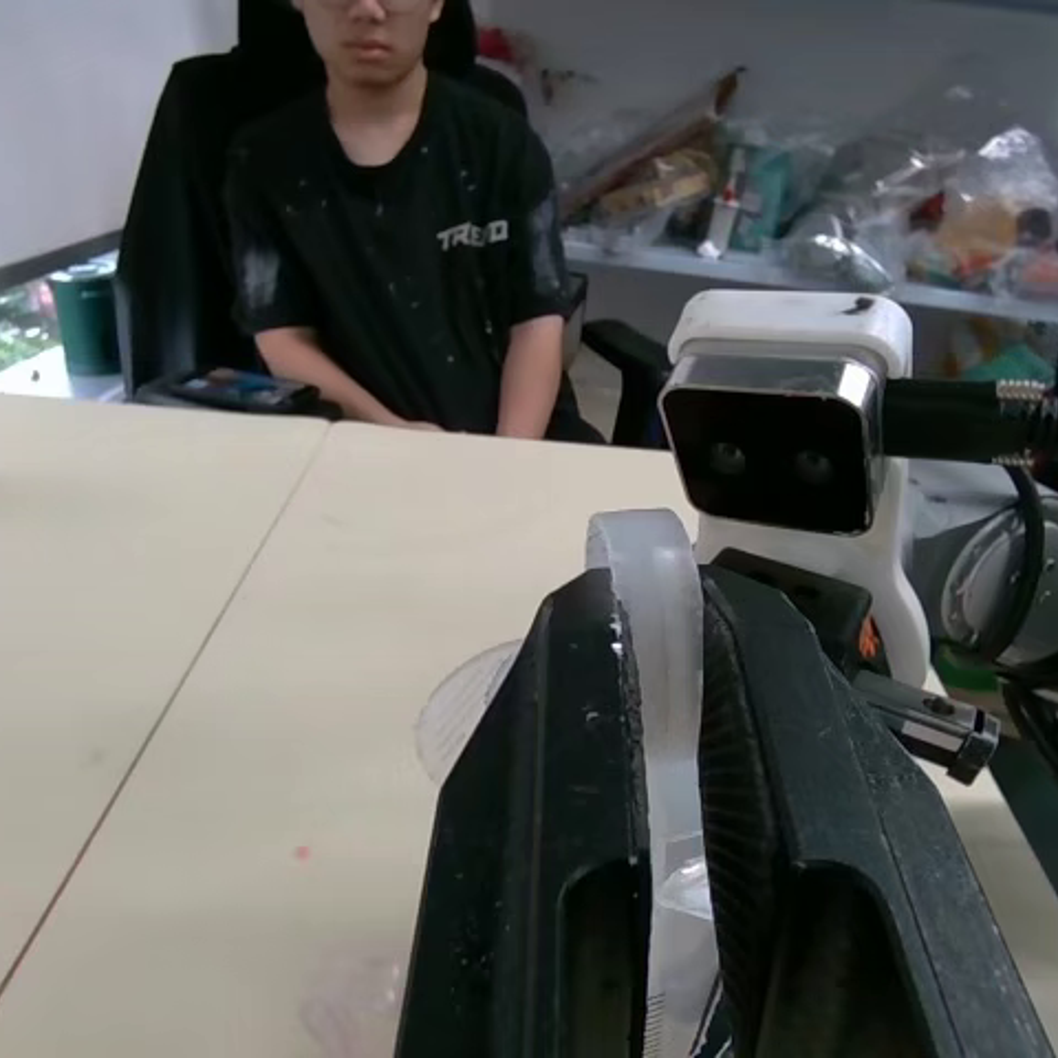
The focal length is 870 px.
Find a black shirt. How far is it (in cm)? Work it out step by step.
Location: (393, 241)
Opposite edges: (237, 272), (560, 245)
Size in pixels = √((560 - 237)² + (272 - 245)²) = 324 px
Physical size ≈ 38.6 cm
Depth = focal length × physical size / size in pixels = 870 × 38.6 / 324 = 103.6 cm
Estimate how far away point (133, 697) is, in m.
0.37
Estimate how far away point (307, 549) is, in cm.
48.9
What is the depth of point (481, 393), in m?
1.08
